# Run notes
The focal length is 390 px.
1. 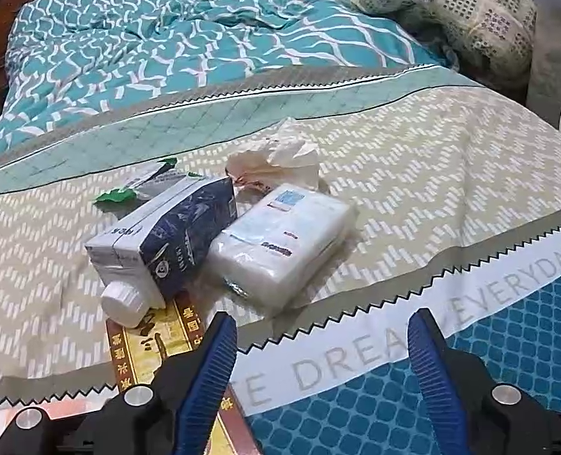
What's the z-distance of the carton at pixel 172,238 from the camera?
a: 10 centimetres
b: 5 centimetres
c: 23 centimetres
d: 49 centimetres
c
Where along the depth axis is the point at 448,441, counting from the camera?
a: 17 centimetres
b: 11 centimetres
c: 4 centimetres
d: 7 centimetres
d
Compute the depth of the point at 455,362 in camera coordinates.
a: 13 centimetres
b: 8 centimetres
b
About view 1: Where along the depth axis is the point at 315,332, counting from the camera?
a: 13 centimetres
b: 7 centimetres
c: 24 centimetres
c
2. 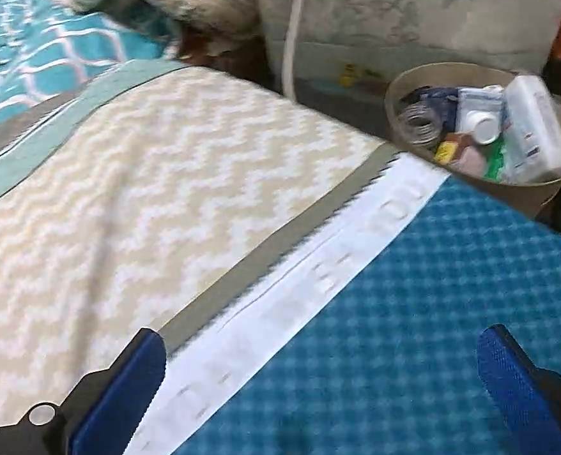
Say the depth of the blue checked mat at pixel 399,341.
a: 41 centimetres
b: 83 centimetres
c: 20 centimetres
c
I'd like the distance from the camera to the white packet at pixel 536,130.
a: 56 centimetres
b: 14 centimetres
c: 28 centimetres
c
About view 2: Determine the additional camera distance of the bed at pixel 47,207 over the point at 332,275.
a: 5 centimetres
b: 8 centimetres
b
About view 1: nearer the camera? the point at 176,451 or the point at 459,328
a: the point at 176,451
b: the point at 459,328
a
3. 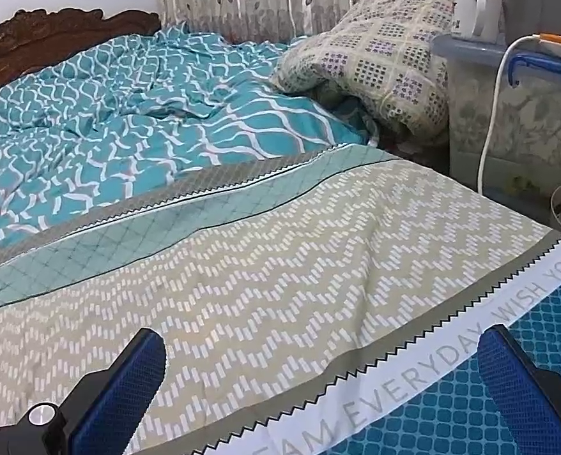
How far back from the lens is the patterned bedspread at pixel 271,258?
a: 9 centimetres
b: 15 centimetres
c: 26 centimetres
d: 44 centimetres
d
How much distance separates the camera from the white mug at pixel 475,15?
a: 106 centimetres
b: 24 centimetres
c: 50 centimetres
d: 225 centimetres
c
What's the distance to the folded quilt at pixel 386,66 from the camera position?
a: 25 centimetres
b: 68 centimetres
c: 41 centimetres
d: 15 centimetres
b
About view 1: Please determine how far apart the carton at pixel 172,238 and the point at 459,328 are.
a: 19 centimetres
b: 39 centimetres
a
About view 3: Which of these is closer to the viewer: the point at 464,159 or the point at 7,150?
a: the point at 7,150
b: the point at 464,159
b
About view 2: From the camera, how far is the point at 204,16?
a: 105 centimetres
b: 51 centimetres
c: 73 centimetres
b
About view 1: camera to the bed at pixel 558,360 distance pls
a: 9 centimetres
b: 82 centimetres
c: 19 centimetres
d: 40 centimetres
c
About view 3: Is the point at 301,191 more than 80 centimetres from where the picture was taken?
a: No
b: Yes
a
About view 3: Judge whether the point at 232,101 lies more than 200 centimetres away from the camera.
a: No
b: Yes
a
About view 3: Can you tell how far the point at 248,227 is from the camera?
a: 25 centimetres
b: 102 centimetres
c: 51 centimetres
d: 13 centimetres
c
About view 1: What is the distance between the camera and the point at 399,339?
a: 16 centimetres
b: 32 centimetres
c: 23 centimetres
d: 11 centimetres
c
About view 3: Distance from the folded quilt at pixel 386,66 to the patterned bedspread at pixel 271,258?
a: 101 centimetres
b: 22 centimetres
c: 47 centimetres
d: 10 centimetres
c
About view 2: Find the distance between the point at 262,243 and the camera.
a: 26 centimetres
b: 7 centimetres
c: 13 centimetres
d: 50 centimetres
a
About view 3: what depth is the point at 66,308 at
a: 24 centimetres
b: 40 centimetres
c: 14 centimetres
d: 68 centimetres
b
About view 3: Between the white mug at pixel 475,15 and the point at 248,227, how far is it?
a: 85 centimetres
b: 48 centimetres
b
